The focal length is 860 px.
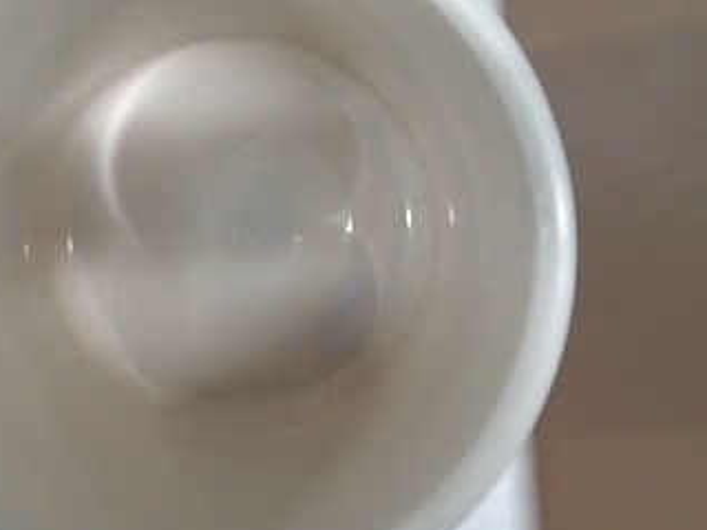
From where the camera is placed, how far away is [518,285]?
128 mm

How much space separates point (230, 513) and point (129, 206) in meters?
0.08

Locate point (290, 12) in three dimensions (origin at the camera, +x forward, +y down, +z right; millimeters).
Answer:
(158, -48, -12)

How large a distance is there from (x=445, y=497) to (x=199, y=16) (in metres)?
0.10

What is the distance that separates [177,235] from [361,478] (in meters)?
0.07

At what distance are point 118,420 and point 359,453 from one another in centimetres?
5.5

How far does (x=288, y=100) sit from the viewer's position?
18.5cm

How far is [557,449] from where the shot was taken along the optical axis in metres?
0.31

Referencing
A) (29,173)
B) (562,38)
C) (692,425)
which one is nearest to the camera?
(29,173)

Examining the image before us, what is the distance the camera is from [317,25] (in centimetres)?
16.0

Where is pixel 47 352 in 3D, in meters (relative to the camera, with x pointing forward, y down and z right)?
(0.178, 0.019, -0.065)

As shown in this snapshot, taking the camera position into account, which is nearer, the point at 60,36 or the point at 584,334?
the point at 60,36

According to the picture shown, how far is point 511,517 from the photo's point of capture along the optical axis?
0.31 meters

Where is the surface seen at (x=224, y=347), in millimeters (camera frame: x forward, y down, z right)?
(193, 19, -30)

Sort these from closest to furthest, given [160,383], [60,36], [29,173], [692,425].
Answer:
1. [60,36]
2. [29,173]
3. [160,383]
4. [692,425]

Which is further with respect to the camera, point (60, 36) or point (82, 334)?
point (82, 334)

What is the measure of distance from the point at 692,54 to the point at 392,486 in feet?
0.70

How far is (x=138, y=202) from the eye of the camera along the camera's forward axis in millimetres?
188

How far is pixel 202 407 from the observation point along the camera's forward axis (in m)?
0.19

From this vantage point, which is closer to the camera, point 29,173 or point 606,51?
point 29,173

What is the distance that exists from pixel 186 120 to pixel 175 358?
0.177 feet

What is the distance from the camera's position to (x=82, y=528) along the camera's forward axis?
0.433 feet

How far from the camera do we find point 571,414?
30.5cm
